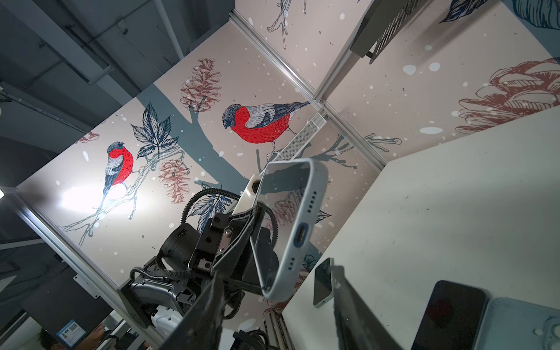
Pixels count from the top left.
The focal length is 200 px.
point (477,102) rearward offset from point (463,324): 23.8 centimetres
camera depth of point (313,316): 52.9 centimetres
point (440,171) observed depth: 53.5 centimetres
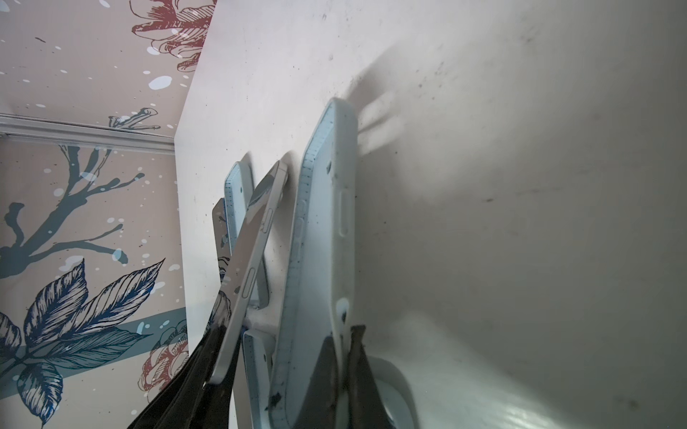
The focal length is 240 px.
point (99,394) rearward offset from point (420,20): 47.8 centimetres
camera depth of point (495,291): 9.0 centimetres
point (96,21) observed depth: 36.7 centimetres
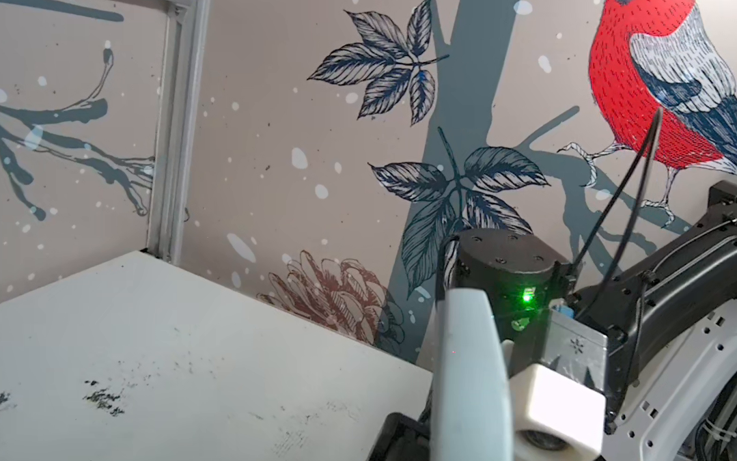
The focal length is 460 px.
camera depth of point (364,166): 76.8 centimetres
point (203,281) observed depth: 85.1 centimetres
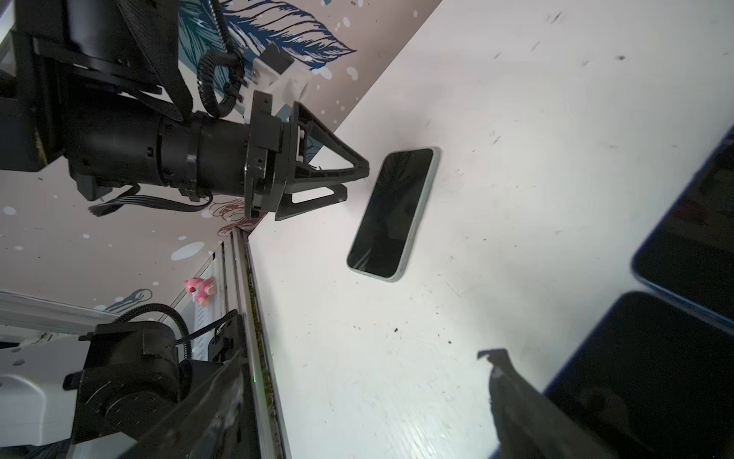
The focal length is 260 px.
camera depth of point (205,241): 53.9 centimetres
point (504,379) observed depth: 8.4 centimetres
